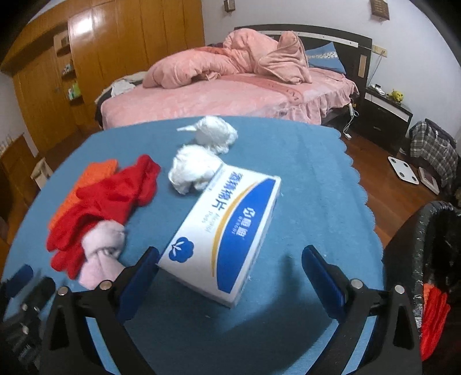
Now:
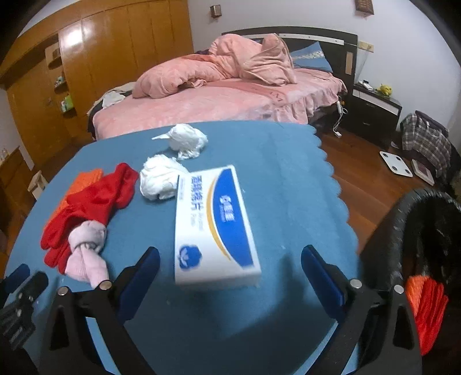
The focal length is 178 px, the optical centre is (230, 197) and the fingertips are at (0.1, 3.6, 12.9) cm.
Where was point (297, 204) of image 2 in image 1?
[335, 211]
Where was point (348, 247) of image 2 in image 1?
[377, 255]
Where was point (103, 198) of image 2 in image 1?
[123, 195]
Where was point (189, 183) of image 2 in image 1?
[227, 177]
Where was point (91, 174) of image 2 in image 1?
[104, 165]
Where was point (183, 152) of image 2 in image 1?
[210, 147]
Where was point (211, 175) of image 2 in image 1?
[252, 178]
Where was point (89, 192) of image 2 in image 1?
[104, 186]
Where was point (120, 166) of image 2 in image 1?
[142, 158]
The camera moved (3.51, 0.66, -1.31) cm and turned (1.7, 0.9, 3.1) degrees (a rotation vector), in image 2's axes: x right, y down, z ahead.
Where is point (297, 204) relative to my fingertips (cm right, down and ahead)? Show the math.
In image 1: (335, 211)
Lens distortion: too large to triangulate
Estimated depth ≈ 17.2 cm
Right of the camera ≈ 6.8 cm
Down from the camera ≈ 0.7 cm
Offset = (right, down, depth) - fingertips = (6.8, 0.7, 17.2) - (0.1, 3.6, 12.9) = (6.7, -2.9, 4.3) cm
If I closed now, would that point be between the fingertips? no
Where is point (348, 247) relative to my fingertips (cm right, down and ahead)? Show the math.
In image 1: (377, 255)
Lens distortion: too large to triangulate
Estimated depth ≈ 13.6 cm
Right of the camera ≈ 11.2 cm
Down from the camera ≈ 4.7 cm
Offset = (right, down, depth) - fingertips = (11.2, 4.7, 13.6) - (0.1, 3.6, 12.9) = (11.1, 1.1, 0.7) cm
If I closed now, would that point be between the fingertips? no
